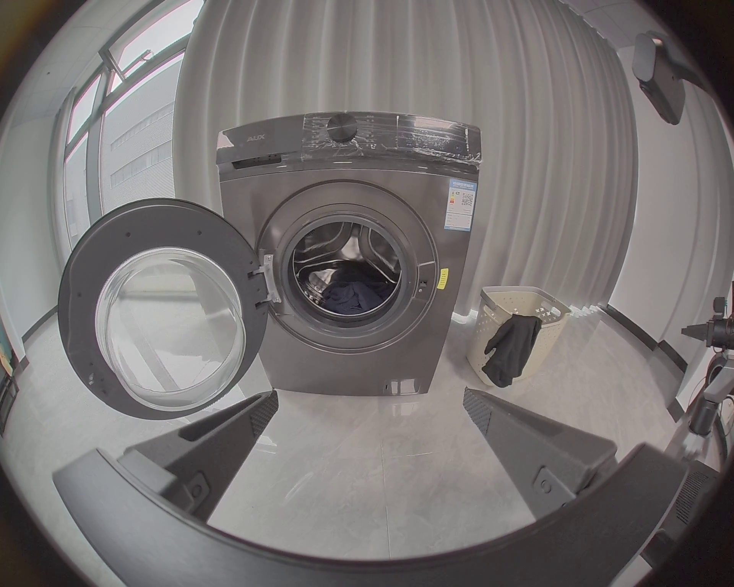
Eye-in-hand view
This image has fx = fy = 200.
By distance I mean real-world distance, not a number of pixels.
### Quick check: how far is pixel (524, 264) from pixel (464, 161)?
around 104.3 centimeters

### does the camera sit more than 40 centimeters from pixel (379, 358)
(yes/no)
yes

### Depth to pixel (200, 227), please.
around 28.7 centimeters

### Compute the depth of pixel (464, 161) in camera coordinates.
around 33.6 centimeters

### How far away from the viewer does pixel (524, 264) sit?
around 102.3 centimeters

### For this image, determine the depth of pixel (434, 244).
around 43.2 centimeters

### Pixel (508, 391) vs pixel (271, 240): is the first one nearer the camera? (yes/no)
no

